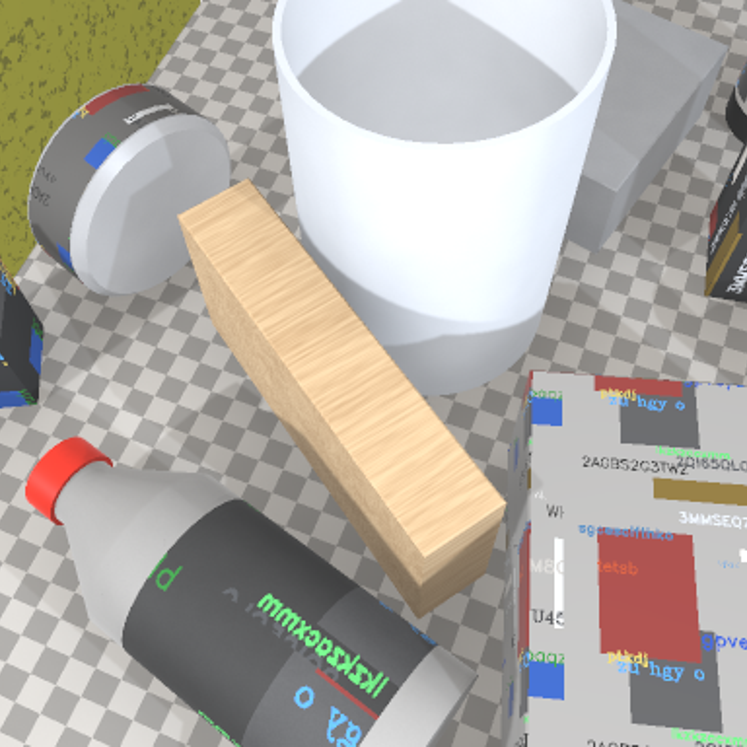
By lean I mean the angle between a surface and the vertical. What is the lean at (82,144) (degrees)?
72 degrees.
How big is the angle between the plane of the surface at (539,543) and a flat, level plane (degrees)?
2 degrees.
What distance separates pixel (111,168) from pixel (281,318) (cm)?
9.2 centimeters.
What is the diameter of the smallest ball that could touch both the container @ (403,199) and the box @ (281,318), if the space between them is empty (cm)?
0.4 centimeters.
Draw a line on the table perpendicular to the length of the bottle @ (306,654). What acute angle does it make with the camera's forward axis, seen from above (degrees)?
37 degrees.
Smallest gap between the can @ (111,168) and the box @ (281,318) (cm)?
3.0 centimeters.
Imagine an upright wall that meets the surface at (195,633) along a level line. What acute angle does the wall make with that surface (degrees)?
62 degrees.
